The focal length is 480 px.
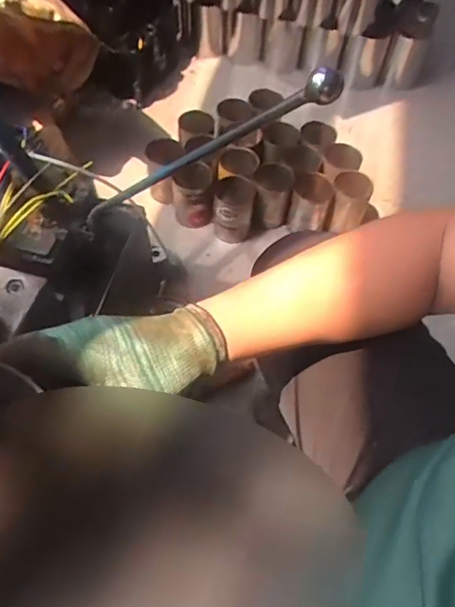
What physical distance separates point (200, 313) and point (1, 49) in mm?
949

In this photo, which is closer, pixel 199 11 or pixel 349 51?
pixel 349 51

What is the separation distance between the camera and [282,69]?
5.488 ft

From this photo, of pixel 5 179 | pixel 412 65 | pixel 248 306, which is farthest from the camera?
pixel 412 65

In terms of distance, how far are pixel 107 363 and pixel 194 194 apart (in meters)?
0.808

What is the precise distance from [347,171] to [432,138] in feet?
1.209

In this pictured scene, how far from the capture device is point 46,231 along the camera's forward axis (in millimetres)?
703

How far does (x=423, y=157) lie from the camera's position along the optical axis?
1.307 meters

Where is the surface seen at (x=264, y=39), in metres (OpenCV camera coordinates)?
(0.111, -0.790, 1.442)

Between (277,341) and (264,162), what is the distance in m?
0.815

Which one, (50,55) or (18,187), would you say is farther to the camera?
(50,55)

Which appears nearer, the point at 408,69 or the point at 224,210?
the point at 224,210

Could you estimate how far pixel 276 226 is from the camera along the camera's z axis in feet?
3.782

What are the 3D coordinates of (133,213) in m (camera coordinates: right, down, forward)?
(-0.165, -0.157, 0.844)

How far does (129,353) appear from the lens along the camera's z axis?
1.085ft

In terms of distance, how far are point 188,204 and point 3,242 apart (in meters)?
0.503

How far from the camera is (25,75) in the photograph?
1.108 metres

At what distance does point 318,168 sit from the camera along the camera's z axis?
109.7 centimetres

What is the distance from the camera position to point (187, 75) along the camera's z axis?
58.49 inches

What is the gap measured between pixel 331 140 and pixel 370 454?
82.9 cm

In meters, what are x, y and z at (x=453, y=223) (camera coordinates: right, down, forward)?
(0.200, -0.071, 0.427)

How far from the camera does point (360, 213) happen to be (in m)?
1.049

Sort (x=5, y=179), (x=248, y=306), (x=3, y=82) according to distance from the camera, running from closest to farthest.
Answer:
(x=248, y=306) < (x=5, y=179) < (x=3, y=82)
